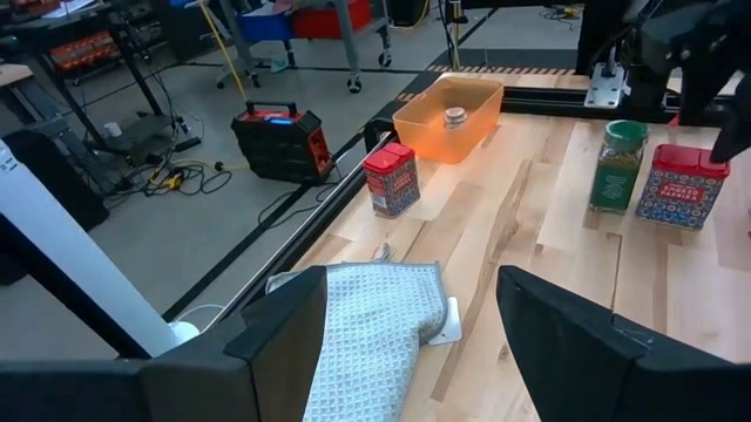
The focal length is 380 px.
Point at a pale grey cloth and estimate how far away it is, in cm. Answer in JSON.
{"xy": [387, 311], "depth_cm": 38.8}
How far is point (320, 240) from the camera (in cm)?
53.3
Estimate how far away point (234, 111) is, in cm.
350.0
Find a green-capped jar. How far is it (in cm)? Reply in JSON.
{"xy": [627, 134], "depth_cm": 41.7}
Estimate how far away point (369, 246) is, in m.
0.508
